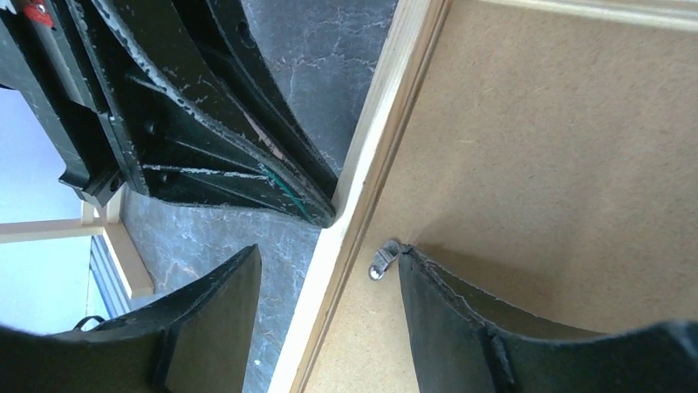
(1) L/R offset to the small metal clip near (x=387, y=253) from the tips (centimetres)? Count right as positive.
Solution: +2.5
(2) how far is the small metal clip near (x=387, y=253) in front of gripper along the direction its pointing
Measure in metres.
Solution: 0.005
